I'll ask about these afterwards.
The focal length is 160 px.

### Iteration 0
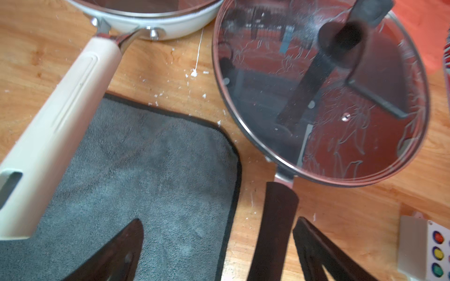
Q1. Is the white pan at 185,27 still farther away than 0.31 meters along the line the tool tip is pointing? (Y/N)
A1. N


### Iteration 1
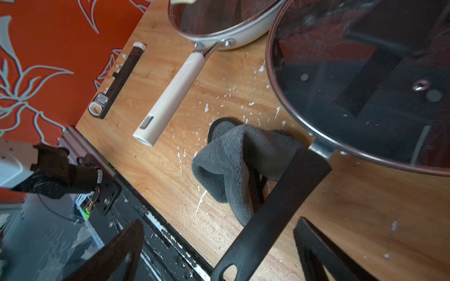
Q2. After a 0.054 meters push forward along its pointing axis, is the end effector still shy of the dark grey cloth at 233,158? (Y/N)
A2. Y

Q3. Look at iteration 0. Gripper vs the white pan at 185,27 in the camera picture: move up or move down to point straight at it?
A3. up

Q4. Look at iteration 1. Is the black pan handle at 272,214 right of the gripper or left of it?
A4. right

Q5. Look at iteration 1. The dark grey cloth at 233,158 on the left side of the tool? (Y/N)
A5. N

